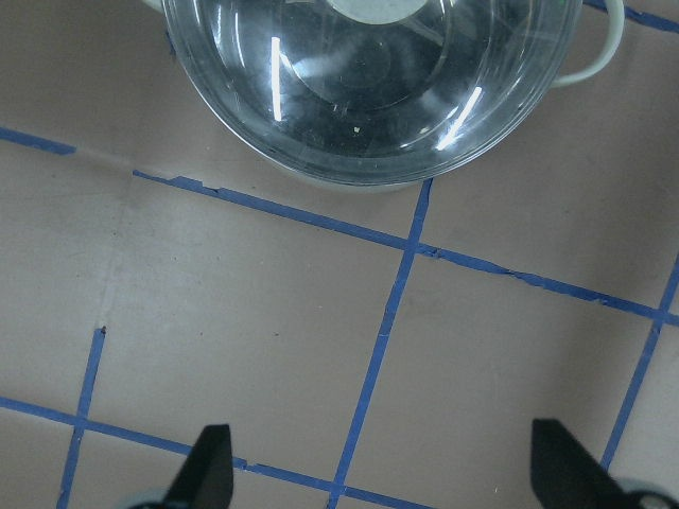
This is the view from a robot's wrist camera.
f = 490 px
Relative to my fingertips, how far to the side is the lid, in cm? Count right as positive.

-0.1

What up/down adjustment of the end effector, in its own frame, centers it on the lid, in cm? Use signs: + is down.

-15.7

